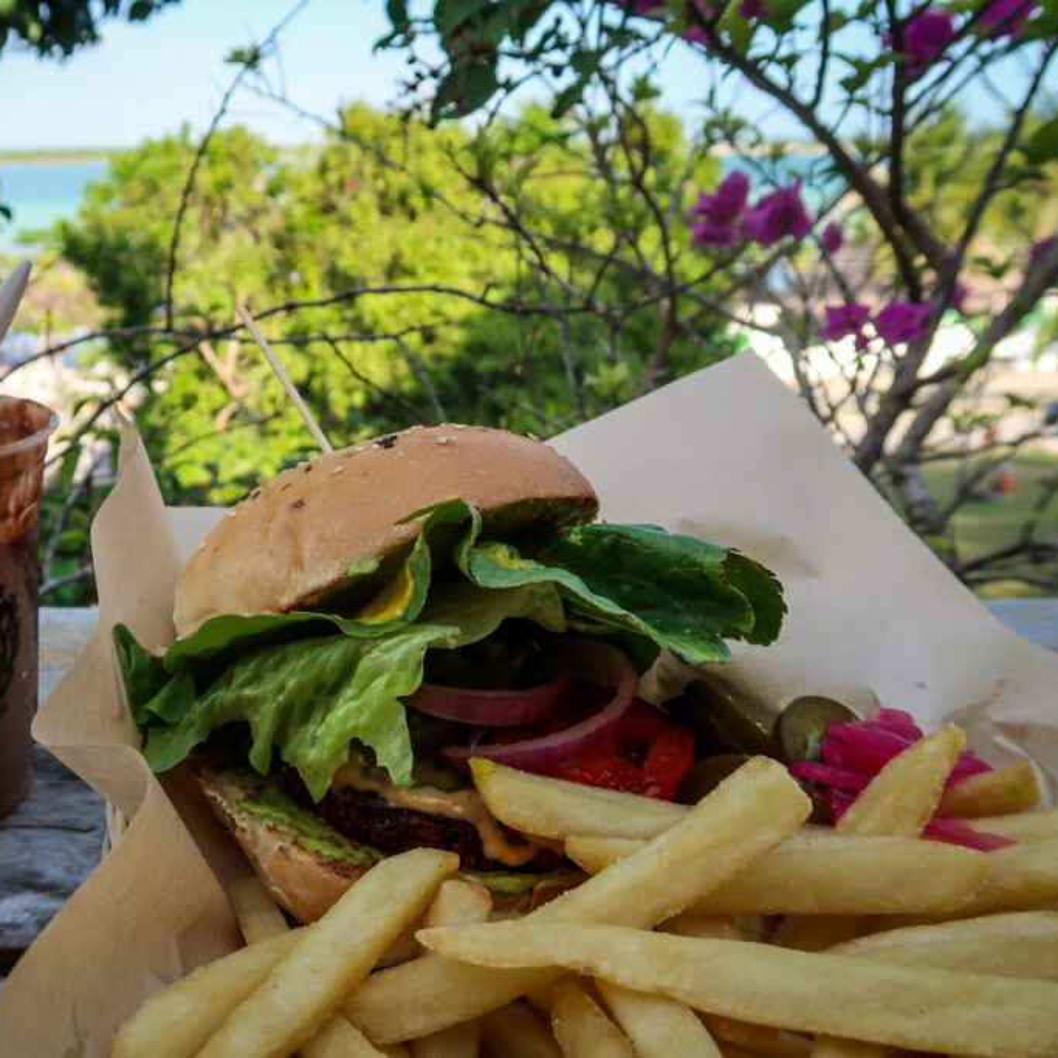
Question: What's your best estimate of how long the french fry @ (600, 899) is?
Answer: 99 millimetres.

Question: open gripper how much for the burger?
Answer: 117 millimetres.

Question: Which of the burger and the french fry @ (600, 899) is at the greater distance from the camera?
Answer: The burger.

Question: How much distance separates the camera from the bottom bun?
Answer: 308 millimetres.

